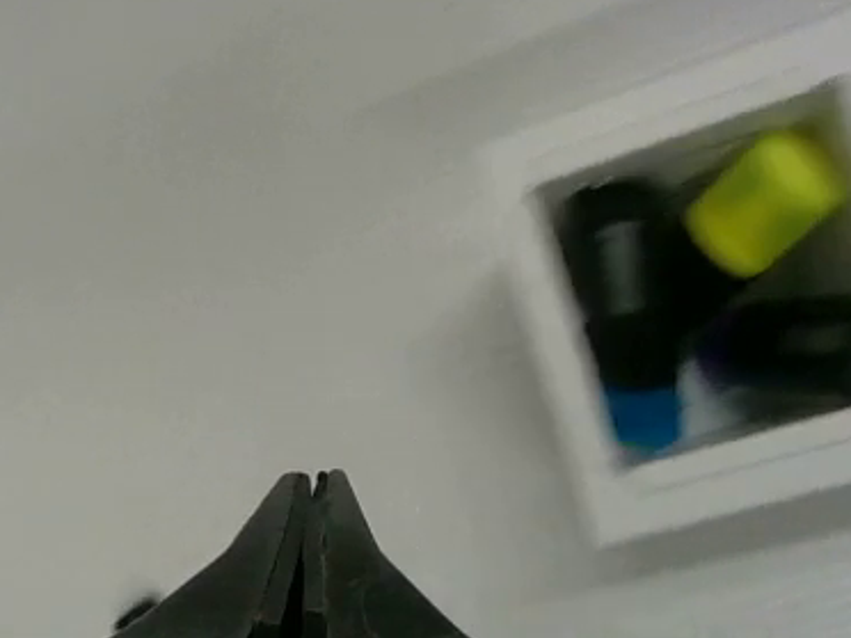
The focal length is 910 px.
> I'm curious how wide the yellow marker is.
2.6 cm
